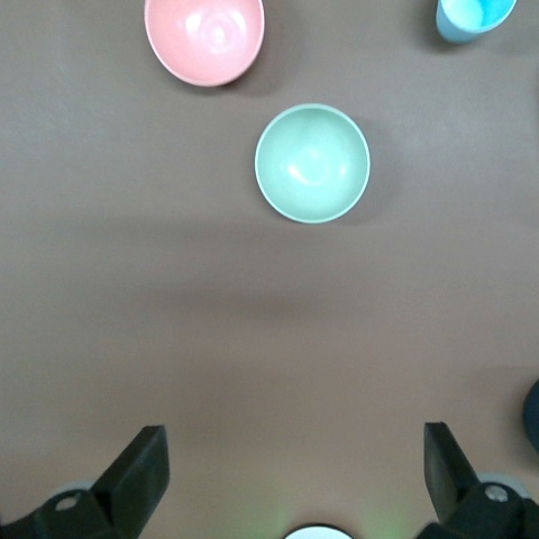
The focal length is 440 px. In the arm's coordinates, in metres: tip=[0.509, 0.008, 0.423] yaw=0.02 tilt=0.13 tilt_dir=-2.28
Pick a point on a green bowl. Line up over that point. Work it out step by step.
Green bowl: pixel (313, 163)
Where the gripper would land: (343, 247)
Gap right in the image ~ -0.037 m
Gap up in the image ~ 0.109 m
Image right, in the arm's axes = (cos(yaw), sin(yaw)) = (cos(0.02), sin(0.02)) = (1.000, 0.020)
Image up, in the arm's axes = (-sin(yaw), cos(yaw)) = (-0.020, 1.000)
Move = gap right * image right + gap up * image up = -0.037 * (1.000, 0.020) + 0.109 * (-0.020, 1.000) = (-0.039, 0.108) m
New position = tip + move = (0.509, 0.008) + (-0.039, 0.108) = (0.470, 0.116) m
Length of the move = sqrt((-0.039)**2 + 0.108**2) = 0.115 m
Lined up before the move (within 0.02 m)? 0.115 >= 0.02, so no
